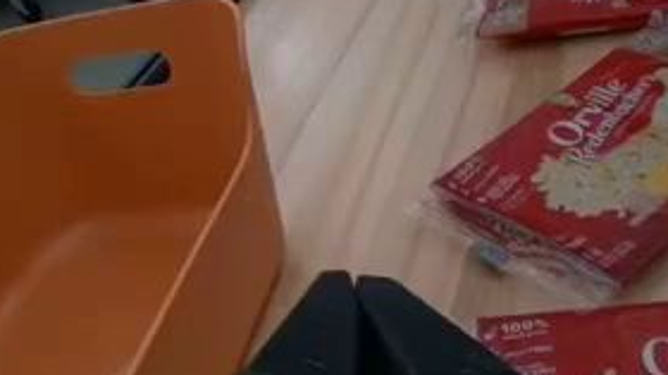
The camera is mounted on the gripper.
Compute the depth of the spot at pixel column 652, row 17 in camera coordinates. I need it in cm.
43.3 centimetres
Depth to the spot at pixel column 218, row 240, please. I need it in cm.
28.6 centimetres
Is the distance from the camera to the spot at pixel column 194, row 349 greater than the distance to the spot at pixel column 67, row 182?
No
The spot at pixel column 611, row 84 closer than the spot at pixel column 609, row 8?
Yes
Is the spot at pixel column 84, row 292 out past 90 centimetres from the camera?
No
